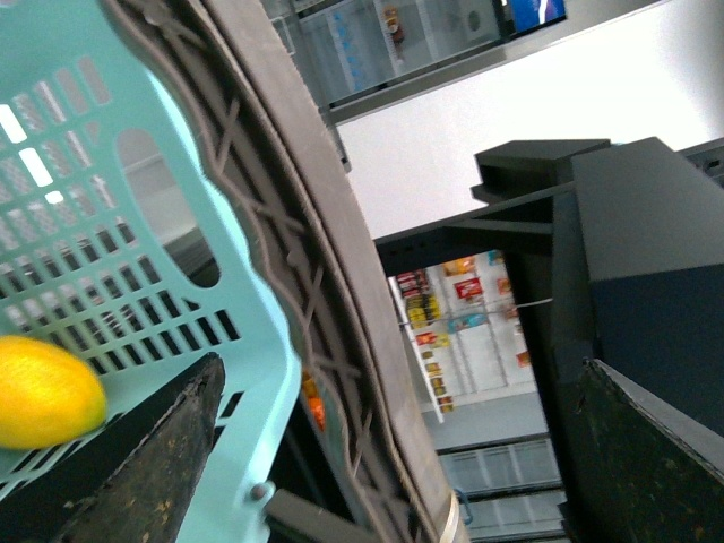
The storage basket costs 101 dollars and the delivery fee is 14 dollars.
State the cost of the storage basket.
The storage basket costs 101 dollars.
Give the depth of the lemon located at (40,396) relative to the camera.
Approx. 263 millimetres
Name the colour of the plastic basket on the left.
The basket is a light teal or mint colour.
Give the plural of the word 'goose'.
Geese
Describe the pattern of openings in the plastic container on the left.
It has rows of narrow rectangular slots.
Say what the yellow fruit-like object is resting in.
The yellow object is resting in the plastic basket at the left.
